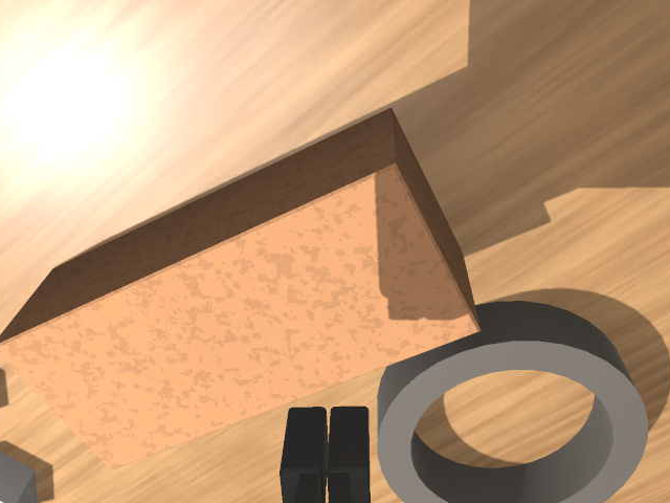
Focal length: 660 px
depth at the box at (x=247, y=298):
19.1 cm
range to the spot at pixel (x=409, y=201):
17.3 cm
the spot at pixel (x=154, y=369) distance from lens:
20.6 cm
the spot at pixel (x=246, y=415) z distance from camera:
21.4 cm
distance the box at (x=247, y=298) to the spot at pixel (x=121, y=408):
6.1 cm
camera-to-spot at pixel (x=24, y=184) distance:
22.9 cm
